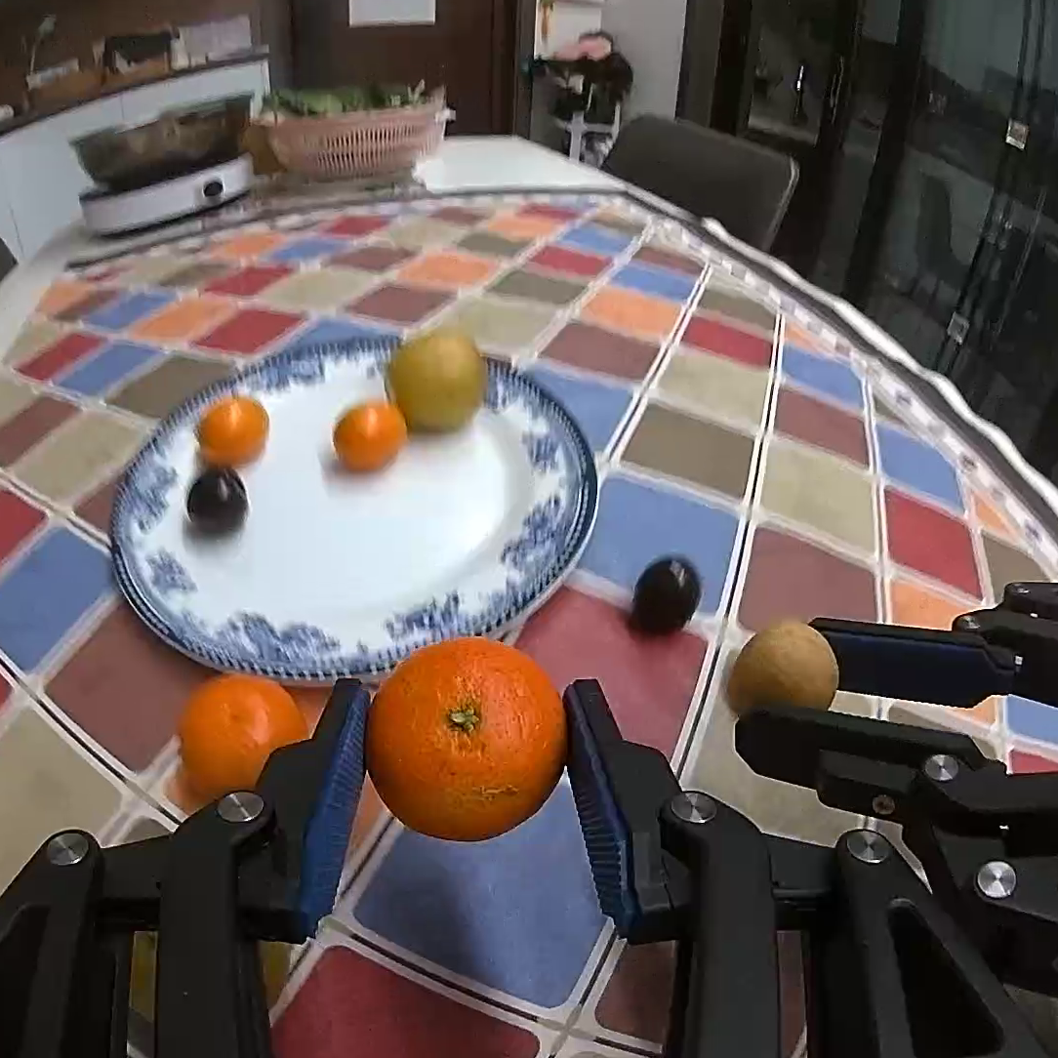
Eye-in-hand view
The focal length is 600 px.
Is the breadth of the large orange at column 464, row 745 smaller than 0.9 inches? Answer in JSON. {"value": false}
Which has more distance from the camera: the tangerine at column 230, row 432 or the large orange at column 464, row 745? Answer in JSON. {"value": "tangerine"}
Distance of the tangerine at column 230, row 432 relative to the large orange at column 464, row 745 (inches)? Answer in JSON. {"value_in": 8.4}
